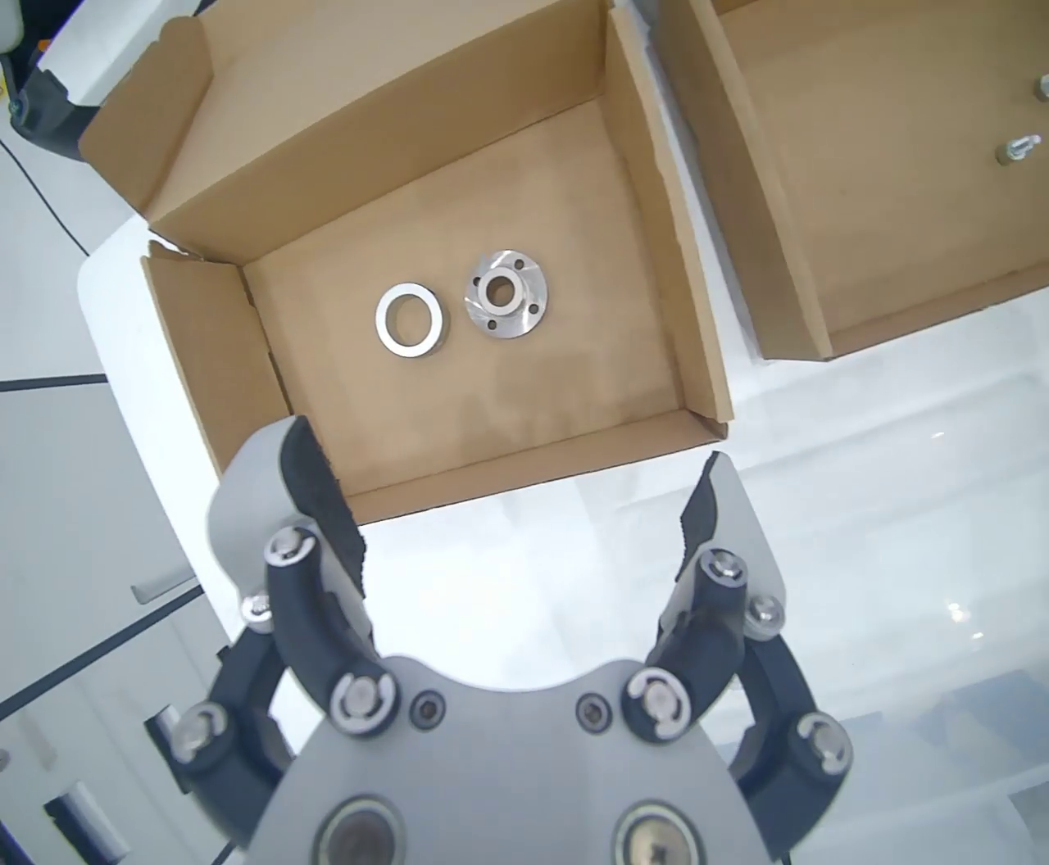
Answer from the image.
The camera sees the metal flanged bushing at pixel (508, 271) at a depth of 24 cm.
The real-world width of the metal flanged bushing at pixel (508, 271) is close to 5 cm.
